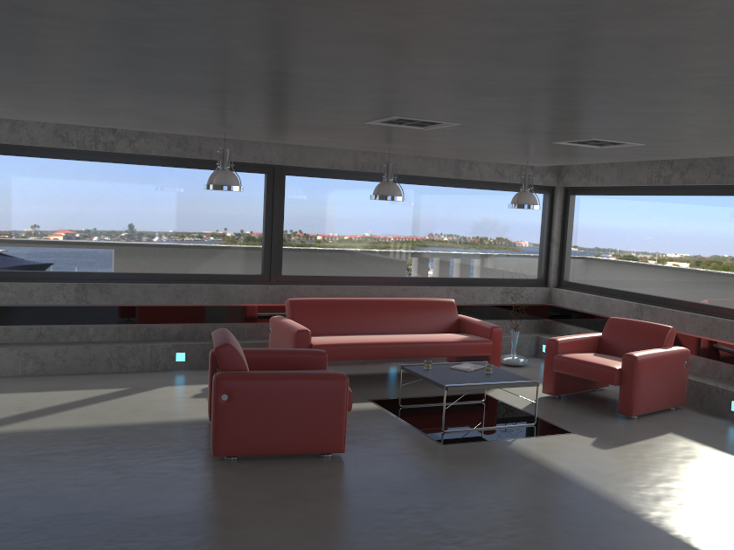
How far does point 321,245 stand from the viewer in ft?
33.2

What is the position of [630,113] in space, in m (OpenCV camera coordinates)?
(1.63, -1.00, 4.76)

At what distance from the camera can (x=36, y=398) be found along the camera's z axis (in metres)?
7.50

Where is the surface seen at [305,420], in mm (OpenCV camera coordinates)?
(-475, 1125, 5986)

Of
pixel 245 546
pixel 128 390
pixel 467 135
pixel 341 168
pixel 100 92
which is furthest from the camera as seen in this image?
pixel 341 168

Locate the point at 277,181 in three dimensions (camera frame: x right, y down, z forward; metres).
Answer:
(-1.11, -1.17, 9.73)

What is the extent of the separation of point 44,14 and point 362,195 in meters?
7.28

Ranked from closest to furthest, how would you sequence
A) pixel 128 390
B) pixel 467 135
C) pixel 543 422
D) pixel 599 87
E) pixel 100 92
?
pixel 599 87, pixel 100 92, pixel 467 135, pixel 543 422, pixel 128 390

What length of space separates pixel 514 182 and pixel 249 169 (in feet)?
12.4

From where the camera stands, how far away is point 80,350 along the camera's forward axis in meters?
8.64

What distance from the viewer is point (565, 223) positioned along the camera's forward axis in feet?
37.1

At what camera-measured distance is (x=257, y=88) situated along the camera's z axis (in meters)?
4.67

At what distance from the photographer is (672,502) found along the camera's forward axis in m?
5.42

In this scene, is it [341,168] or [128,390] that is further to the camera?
[341,168]

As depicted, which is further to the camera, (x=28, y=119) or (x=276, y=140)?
(x=276, y=140)

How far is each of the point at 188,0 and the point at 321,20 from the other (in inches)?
18.8

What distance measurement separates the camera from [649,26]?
2678mm

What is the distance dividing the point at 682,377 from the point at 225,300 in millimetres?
5352

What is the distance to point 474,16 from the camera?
2687 mm

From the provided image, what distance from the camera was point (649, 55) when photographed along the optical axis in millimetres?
3126

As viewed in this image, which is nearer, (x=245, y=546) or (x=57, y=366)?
(x=245, y=546)

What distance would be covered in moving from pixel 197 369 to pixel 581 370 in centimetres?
436

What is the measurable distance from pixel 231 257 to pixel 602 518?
233 inches
